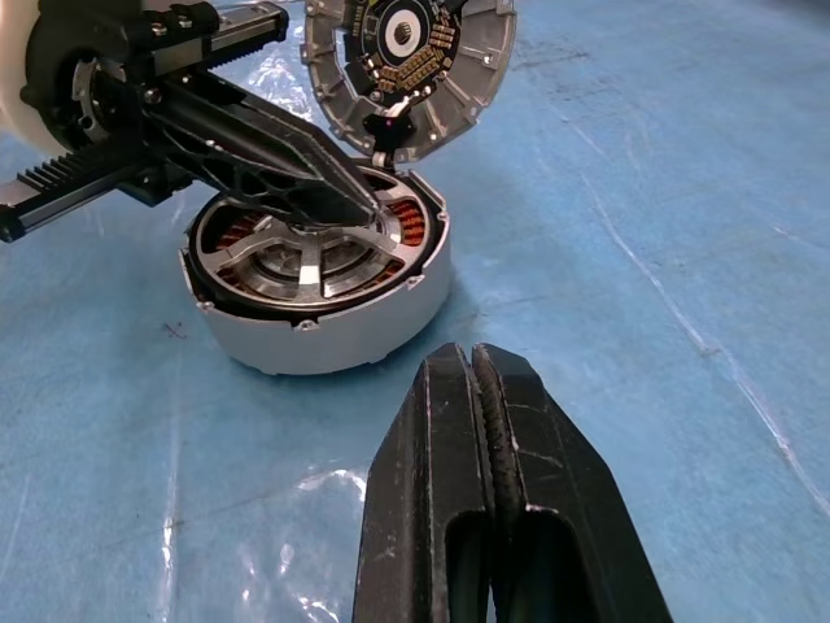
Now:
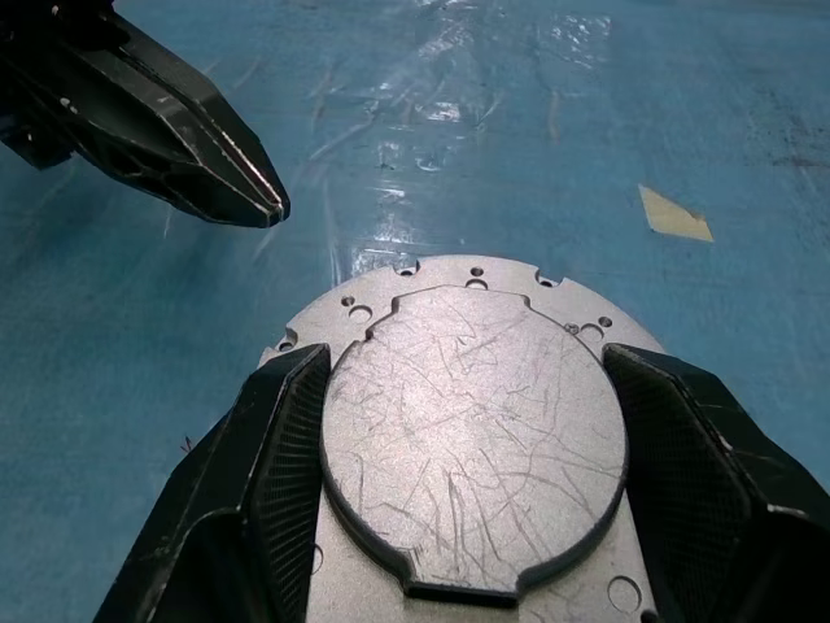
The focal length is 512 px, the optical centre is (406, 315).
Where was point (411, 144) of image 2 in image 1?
hidden
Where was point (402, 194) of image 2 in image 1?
hidden
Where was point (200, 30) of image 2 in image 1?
hidden
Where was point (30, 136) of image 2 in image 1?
moved
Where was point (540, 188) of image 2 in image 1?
hidden
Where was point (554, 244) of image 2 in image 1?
hidden
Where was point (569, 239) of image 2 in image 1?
hidden
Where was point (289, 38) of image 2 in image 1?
hidden
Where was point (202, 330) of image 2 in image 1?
[151, 271]
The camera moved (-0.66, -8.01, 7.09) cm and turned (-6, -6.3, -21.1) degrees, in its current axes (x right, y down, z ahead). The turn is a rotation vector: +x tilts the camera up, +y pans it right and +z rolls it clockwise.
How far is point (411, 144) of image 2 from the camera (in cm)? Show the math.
Same point in image 1: hidden, so can't triangulate
Depth ≈ 21.7 cm
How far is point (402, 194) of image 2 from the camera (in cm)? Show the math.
Same point in image 1: hidden, so can't triangulate
Depth ≈ 19.8 cm
